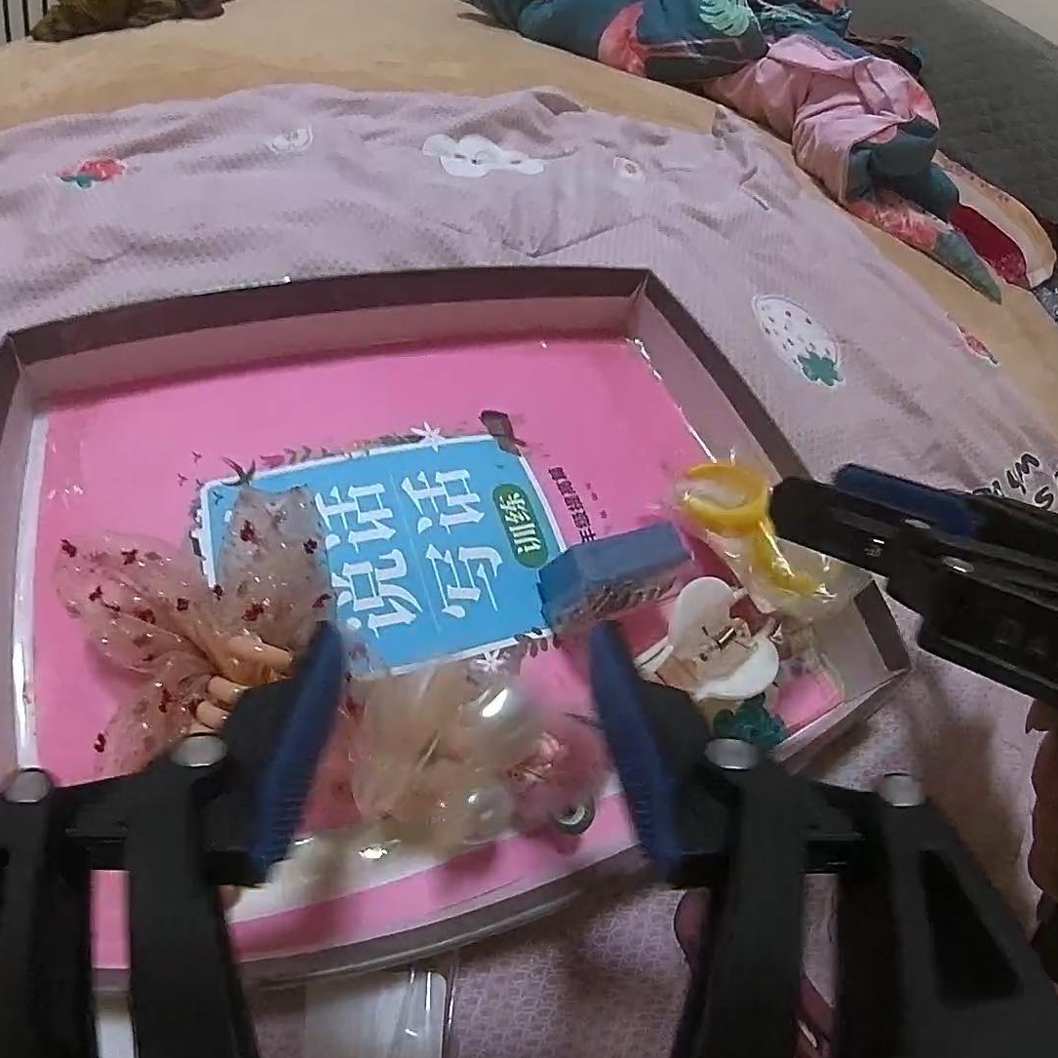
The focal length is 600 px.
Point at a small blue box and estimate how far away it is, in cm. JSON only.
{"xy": [610, 574], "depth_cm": 17.6}
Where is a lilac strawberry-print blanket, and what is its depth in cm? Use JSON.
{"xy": [367, 165], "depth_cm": 35.4}
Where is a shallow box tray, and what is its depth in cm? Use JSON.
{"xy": [316, 293], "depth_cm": 23.3}
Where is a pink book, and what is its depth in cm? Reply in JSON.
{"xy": [316, 416], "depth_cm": 23.2}
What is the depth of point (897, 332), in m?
0.363
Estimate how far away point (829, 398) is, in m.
0.294
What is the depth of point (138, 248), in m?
0.265
